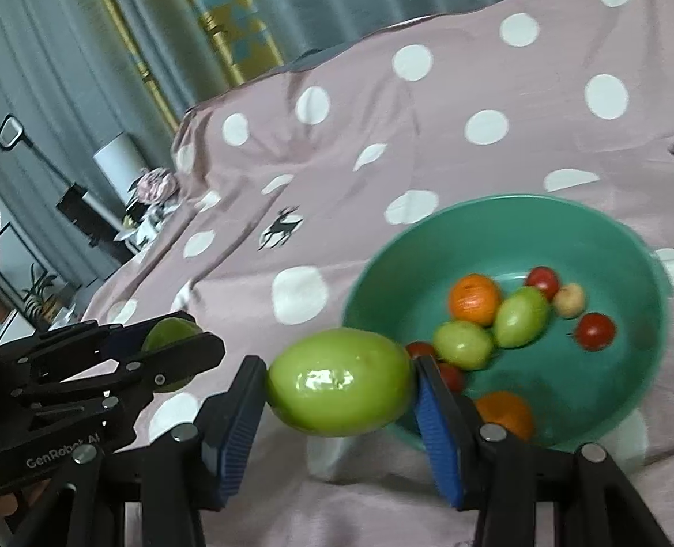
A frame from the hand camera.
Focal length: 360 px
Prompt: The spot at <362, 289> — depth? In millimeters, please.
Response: 249 millimeters

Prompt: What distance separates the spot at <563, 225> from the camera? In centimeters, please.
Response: 23 centimeters

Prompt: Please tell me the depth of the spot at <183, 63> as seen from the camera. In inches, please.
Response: 37 inches

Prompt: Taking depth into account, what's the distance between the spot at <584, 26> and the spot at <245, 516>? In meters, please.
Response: 0.73 meters

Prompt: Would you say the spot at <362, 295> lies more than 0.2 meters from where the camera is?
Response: yes

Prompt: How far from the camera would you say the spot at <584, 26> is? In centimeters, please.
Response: 34 centimeters

